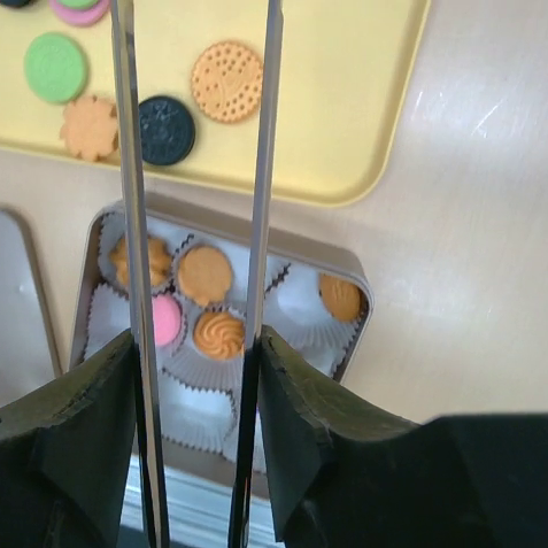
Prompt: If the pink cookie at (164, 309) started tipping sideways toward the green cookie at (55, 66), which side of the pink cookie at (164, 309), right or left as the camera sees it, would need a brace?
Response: Left.

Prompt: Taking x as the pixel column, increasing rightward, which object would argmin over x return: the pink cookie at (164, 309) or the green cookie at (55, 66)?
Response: The green cookie.

